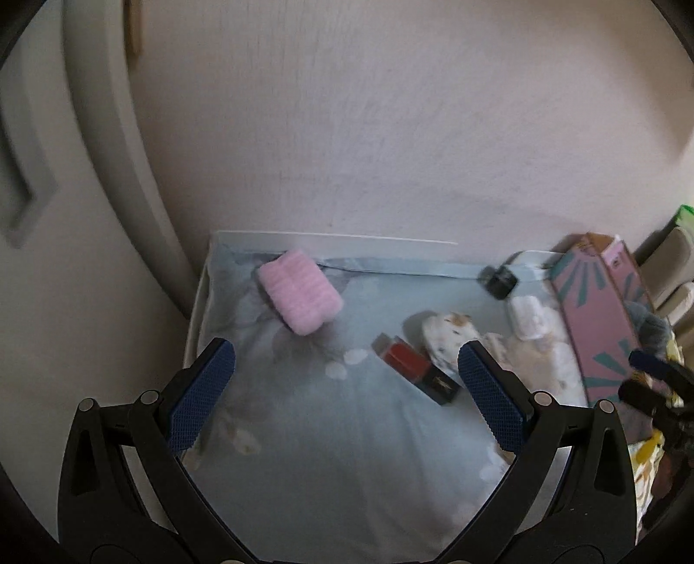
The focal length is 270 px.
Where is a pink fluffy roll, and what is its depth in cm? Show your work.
Position in the image: (299, 292)
Edges: (276, 258), (323, 324)
Size in the image = sqrt((323 - 276)^2 + (324 - 258)^2) = 81 px
Actual size ≈ 8.1 cm
Depth = focal length * actual size / size in the image = 270 * 8.1 / 81 = 27.0 cm
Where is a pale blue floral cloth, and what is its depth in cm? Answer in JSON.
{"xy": [347, 434], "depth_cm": 20.9}
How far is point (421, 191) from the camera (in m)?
0.255
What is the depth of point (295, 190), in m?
0.248
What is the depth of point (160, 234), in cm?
23.9
